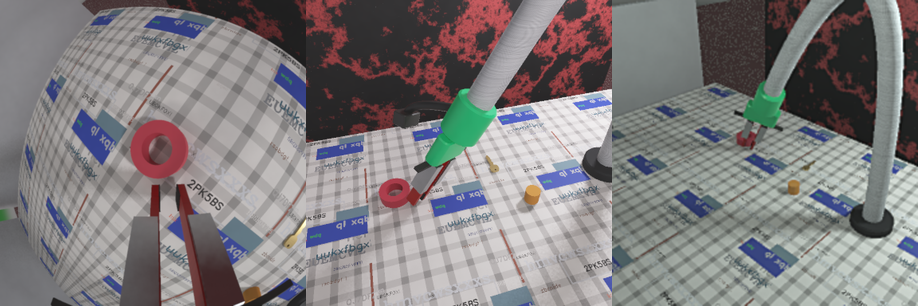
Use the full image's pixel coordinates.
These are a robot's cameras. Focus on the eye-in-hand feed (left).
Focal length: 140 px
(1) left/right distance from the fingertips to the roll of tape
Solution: Left 2.4 centimeters.
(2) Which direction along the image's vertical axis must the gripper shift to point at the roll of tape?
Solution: Up.
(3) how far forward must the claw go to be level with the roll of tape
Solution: 2.4 centimeters.
